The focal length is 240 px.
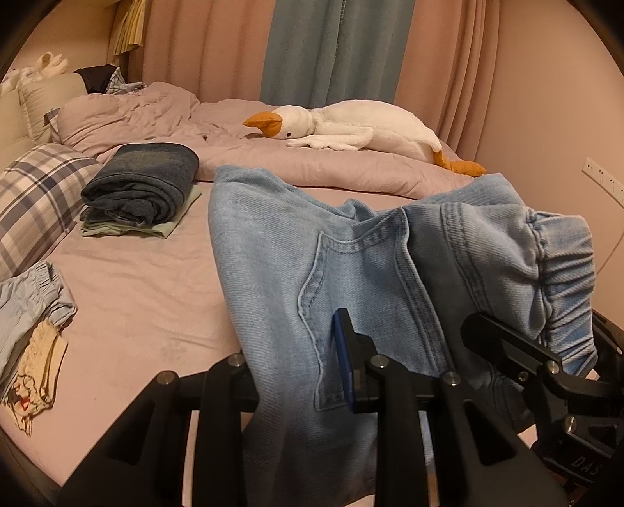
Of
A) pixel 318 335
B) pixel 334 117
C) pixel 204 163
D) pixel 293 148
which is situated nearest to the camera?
pixel 318 335

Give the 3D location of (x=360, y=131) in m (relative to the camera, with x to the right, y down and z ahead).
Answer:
(0.151, -0.383, 0.664)

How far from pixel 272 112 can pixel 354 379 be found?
0.80 metres

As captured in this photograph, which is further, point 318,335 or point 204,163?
point 204,163

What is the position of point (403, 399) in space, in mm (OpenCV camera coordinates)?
(28, 45, 60)

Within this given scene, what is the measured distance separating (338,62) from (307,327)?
1.34 metres

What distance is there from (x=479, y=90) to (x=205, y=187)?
1.69 m

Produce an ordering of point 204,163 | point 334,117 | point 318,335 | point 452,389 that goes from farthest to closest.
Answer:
point 334,117
point 204,163
point 318,335
point 452,389

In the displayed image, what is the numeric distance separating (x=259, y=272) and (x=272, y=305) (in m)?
0.02

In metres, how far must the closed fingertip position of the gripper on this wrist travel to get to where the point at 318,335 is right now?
0.01

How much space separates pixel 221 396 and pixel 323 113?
89.2 cm

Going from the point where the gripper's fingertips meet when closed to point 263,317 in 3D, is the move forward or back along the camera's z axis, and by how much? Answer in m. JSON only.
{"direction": "back", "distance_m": 0.032}

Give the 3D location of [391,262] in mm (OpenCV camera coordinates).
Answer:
(48, 5, 139)

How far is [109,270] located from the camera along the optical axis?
277 millimetres

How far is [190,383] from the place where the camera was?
7.0 centimetres

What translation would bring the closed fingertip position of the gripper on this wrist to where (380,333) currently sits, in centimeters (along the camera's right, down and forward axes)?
(4.1, 1.2, 0.3)

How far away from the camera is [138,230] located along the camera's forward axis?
34.7 centimetres

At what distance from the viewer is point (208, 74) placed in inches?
35.46

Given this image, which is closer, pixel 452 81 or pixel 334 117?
pixel 334 117

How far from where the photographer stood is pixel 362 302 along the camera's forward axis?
0.14 m

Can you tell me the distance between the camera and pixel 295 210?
14.9 cm

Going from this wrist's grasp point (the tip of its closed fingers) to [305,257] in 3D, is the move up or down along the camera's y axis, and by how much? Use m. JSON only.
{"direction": "up", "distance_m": 0.033}

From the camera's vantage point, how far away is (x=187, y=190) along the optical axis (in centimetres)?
40.0

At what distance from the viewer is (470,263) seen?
0.11 m

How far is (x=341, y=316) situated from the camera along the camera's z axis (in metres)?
0.12

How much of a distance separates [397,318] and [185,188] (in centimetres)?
41.5
